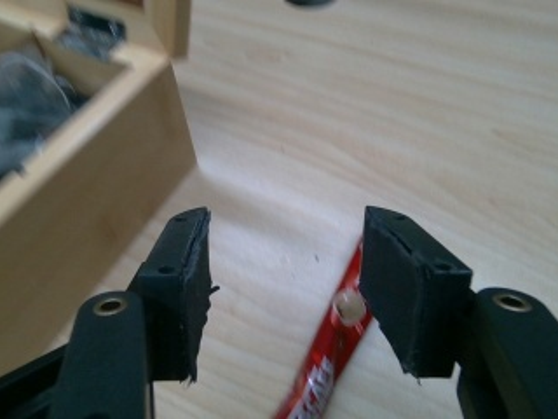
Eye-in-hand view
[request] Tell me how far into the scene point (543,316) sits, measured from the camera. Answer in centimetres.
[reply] around 6.5 cm
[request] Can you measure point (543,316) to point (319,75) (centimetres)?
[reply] around 24.1 cm
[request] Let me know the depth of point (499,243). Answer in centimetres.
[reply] around 20.3 cm
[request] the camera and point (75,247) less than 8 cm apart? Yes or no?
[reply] no
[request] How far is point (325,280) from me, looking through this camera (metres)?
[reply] around 0.191 m
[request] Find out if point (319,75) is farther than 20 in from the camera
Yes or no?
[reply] no
